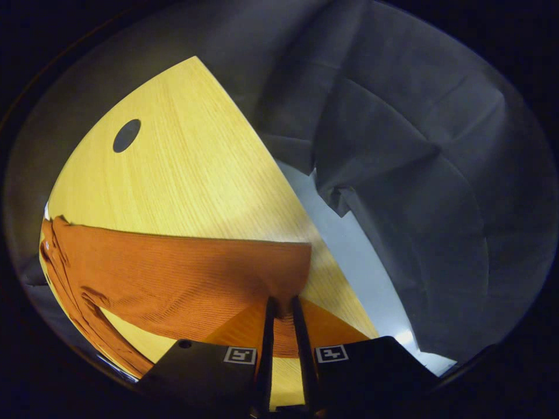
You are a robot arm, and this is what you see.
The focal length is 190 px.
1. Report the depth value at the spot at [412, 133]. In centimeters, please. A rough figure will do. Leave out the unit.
32
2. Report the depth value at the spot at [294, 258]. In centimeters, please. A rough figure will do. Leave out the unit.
14
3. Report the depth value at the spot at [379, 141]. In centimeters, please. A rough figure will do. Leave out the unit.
43
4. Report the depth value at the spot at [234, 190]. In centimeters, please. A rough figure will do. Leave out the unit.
15
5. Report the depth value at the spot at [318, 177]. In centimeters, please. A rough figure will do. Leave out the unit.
86
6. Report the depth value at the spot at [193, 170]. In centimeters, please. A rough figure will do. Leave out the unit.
16
